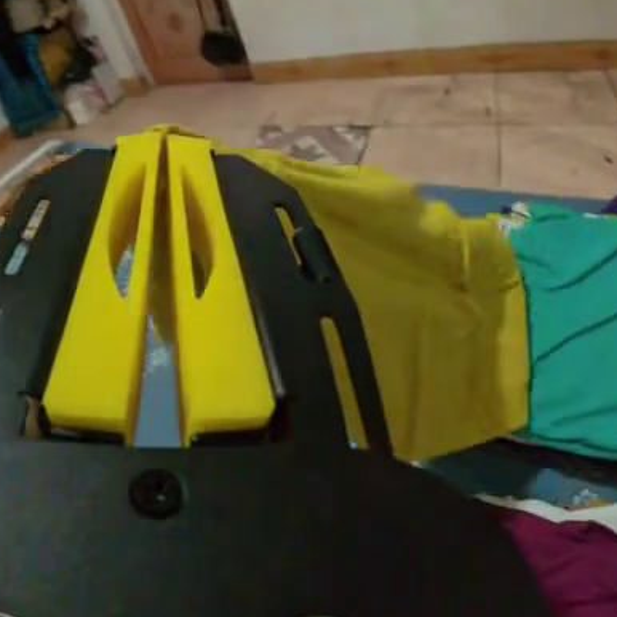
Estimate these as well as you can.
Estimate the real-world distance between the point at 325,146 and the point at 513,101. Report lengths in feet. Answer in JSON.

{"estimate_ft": 3.5}

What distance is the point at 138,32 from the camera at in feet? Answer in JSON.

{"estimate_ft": 9.5}

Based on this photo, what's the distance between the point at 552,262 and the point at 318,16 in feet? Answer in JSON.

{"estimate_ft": 7.9}

